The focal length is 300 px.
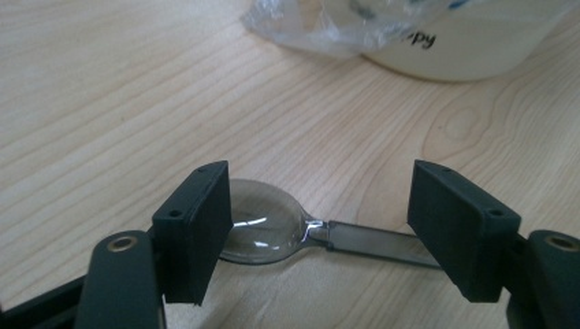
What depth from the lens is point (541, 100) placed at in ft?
0.507

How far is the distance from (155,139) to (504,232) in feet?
0.423

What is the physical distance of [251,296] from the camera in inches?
3.98

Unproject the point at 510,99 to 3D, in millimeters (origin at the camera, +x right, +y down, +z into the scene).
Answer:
(117, -34, 154)

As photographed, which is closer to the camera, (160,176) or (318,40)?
(160,176)

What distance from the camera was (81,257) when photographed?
0.106 m

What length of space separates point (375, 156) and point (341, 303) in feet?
0.208

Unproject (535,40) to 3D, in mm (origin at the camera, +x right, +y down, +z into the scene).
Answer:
(117, -58, 139)

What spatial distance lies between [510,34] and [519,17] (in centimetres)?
1.0

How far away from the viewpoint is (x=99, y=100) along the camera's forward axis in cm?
14.1

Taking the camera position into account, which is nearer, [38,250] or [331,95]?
[38,250]

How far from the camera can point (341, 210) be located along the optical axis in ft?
0.391

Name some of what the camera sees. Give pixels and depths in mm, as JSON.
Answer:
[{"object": "spoon", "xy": [274, 229], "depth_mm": 94}]

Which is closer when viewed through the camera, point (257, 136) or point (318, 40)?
point (257, 136)

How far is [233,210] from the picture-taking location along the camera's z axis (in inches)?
3.79

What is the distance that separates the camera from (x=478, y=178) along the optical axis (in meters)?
0.129

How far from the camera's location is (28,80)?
14.6cm

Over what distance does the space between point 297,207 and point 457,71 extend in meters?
0.110
